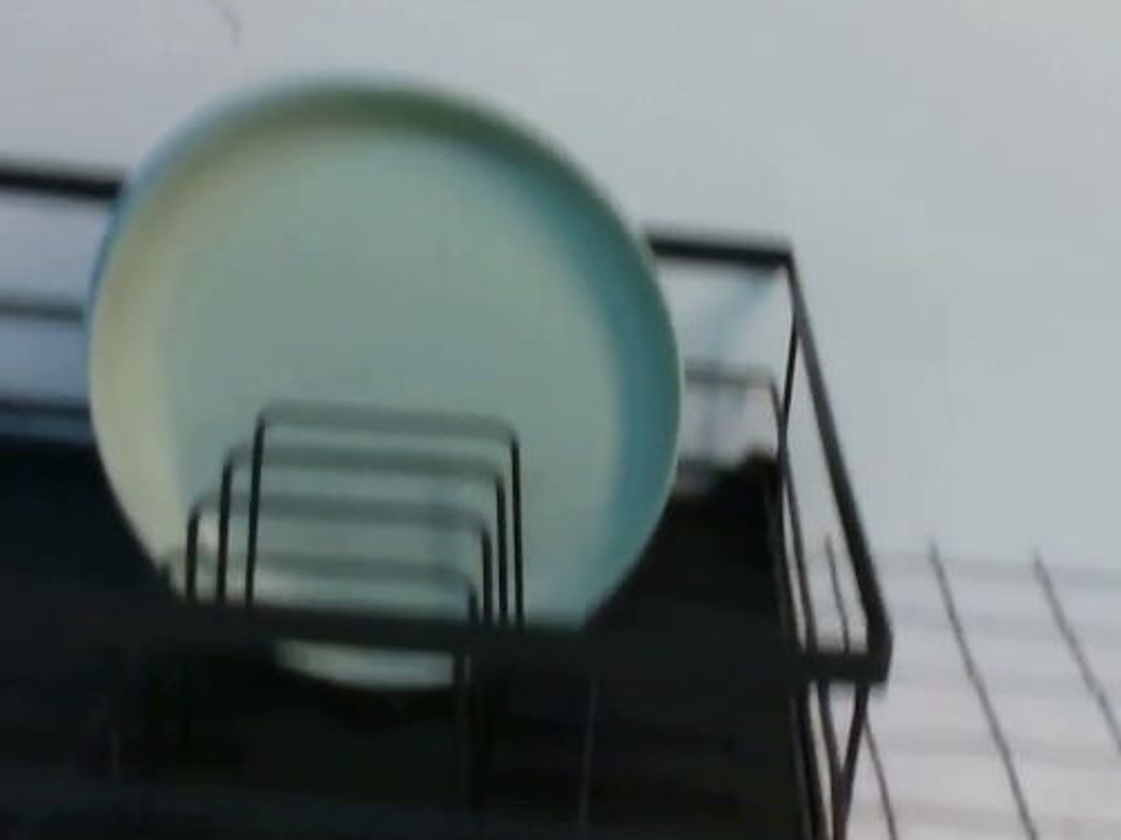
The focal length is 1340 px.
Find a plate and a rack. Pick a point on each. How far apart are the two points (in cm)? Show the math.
Plate: pixel (371, 270), depth ≈ 47.0 cm
Rack: pixel (727, 660), depth ≈ 29.4 cm
Offset in the image plane ≈ 15.1 cm
Depth offset = 47.0 - 29.4 = 17.6 cm
Distance = √(offset in the image plane² + depth offset²) = √(15.1² + 17.6²) = 23.2 cm
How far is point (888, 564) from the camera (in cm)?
57.4
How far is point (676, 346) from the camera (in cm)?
45.7
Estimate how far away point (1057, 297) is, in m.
0.567
